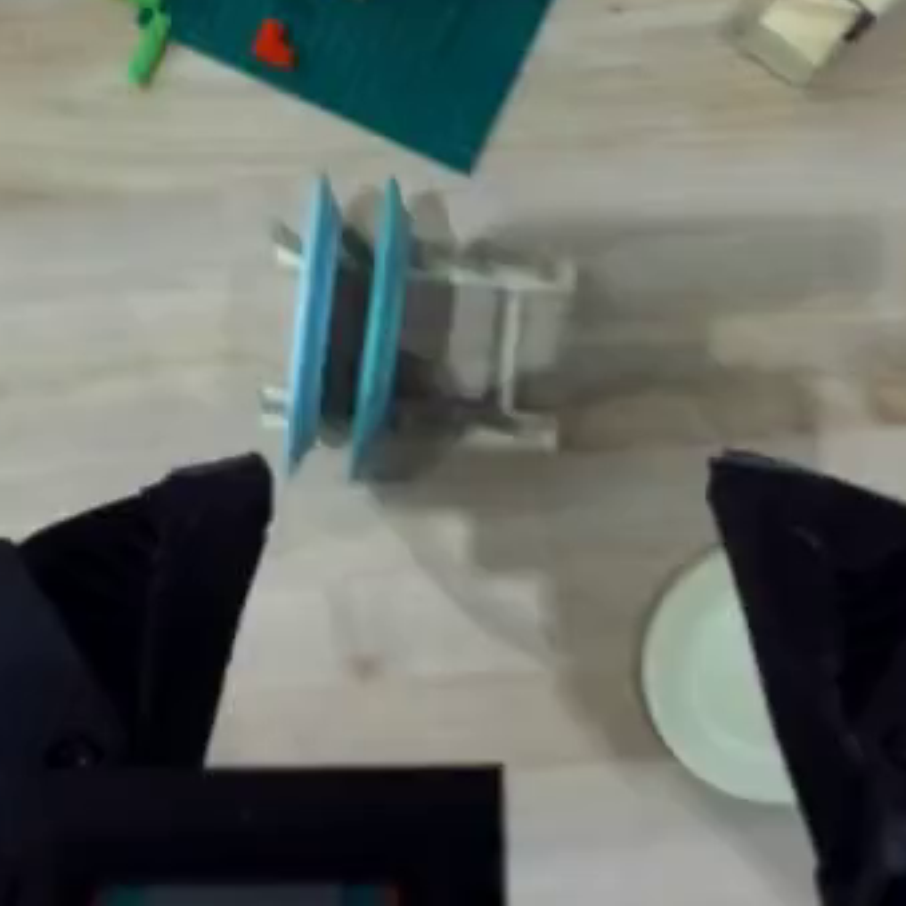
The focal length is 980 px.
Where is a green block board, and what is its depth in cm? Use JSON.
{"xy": [412, 46], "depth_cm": 42.2}
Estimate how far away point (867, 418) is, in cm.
42.3
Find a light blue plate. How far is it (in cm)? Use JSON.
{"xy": [319, 260], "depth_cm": 32.3}
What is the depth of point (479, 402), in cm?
42.0
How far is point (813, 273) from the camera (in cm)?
42.2
